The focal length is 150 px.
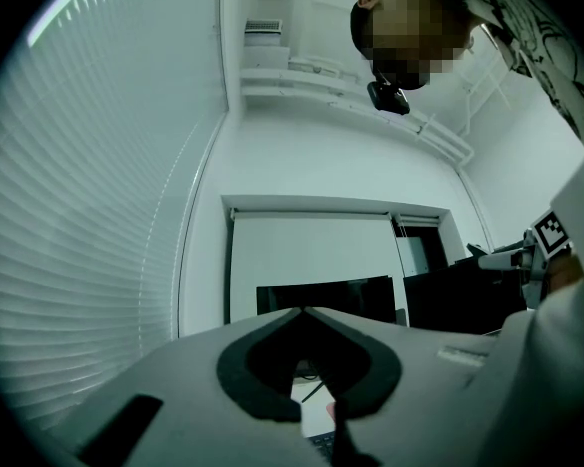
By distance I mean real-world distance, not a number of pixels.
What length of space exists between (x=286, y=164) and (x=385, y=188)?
0.814 metres

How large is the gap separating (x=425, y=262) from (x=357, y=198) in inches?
50.46

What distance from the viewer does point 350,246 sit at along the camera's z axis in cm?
101.2

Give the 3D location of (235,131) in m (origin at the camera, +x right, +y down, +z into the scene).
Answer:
(-0.465, -0.836, 1.068)

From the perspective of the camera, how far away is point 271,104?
4.773ft

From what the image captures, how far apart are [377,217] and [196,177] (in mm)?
1268

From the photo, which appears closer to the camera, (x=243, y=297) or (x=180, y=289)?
(x=180, y=289)

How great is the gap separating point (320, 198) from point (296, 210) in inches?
7.63

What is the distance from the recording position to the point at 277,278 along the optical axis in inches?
34.40

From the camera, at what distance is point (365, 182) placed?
42.35 inches

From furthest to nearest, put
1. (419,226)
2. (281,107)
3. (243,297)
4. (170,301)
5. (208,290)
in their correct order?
(281,107)
(419,226)
(243,297)
(208,290)
(170,301)

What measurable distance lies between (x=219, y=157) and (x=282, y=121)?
0.882 m

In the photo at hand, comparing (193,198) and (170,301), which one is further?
(193,198)

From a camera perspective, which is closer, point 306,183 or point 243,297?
point 243,297

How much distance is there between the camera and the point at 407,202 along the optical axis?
42.05 inches

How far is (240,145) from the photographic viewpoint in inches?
42.58

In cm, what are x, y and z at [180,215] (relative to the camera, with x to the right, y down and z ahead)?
(-42.7, -7.0, 50.5)

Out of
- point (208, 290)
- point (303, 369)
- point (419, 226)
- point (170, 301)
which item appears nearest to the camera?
point (170, 301)

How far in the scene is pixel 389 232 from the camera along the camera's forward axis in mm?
1107

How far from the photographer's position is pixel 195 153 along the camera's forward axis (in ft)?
1.886

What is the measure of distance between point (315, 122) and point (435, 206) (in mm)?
1479

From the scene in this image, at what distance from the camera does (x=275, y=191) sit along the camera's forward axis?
931 mm

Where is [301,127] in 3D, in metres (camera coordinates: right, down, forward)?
(0.086, -1.022, 1.284)
